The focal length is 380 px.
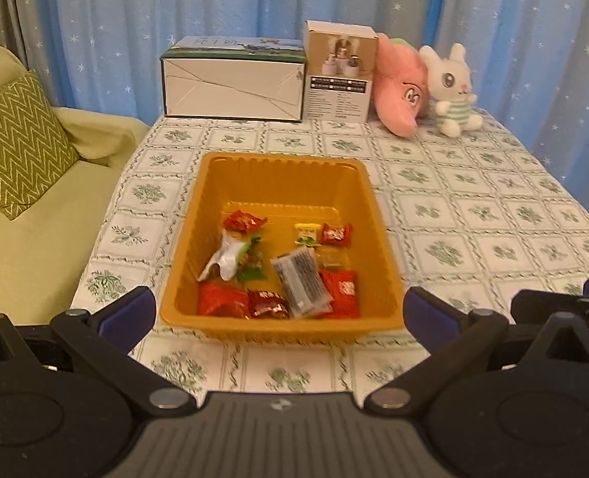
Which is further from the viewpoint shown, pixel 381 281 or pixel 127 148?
pixel 127 148

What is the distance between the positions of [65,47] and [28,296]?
0.90 meters

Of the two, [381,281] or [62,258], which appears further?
[62,258]

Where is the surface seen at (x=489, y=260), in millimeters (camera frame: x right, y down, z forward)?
(266, 35, 469)

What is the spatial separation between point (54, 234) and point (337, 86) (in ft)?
2.70

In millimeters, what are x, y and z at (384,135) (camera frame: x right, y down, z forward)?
(175, -196, 699)

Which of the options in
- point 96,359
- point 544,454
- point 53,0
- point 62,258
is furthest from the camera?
point 53,0

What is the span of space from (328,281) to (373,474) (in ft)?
1.15

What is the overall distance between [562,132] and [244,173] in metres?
0.98

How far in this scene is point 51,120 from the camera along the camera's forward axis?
3.386 ft

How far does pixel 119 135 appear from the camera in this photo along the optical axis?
107.8 centimetres

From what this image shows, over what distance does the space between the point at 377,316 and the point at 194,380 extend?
182 mm

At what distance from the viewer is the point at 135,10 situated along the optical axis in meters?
0.94

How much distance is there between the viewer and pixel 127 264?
0.41m

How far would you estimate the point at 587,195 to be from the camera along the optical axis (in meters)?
1.04

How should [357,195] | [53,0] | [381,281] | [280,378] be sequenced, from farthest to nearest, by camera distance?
[53,0] → [357,195] → [381,281] → [280,378]

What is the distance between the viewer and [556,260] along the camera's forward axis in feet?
1.55

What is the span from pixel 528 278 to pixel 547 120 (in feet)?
2.46

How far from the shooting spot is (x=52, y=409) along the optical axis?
52 millimetres

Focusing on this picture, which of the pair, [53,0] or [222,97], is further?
[53,0]

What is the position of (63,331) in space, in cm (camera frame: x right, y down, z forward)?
(-5.6, 2.5, 7.9)

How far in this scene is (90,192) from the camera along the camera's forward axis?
40.95 inches

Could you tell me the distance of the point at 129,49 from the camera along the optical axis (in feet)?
3.42
